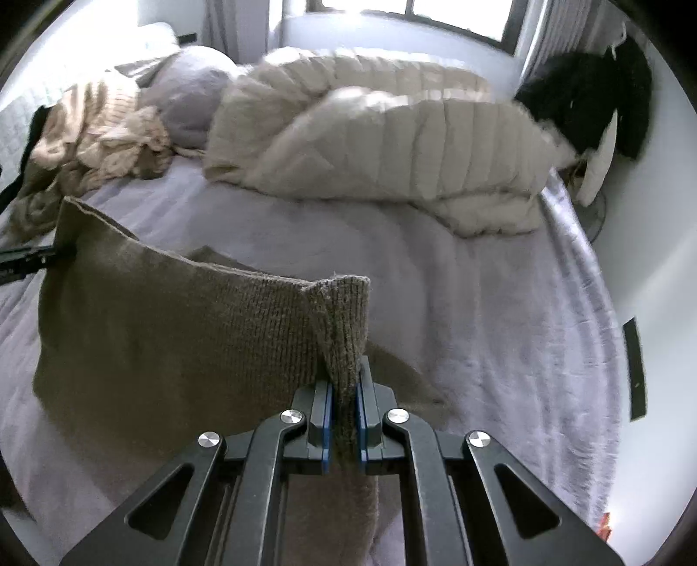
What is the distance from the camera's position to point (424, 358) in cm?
25.0

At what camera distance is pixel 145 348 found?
5.74 inches

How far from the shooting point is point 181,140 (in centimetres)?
41.3

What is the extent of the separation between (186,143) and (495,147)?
55.2 cm

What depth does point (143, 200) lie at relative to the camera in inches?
13.81

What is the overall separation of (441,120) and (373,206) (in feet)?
0.488

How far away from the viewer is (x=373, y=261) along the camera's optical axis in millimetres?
306

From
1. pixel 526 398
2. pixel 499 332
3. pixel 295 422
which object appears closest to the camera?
pixel 295 422

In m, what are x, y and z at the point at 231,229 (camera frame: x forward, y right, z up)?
(0.318, -0.144, 0.084)

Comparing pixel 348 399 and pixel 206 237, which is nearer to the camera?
pixel 348 399

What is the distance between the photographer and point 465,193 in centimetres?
32.6

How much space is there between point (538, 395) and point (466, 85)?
500 mm

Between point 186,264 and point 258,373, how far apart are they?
0.278ft

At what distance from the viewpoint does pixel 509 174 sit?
0.303 m

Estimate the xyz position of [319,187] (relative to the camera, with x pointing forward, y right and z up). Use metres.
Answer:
(0.324, -0.032, 0.136)

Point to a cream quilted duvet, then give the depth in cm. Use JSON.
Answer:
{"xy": [392, 143], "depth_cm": 26.0}

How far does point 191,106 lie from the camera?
372 mm
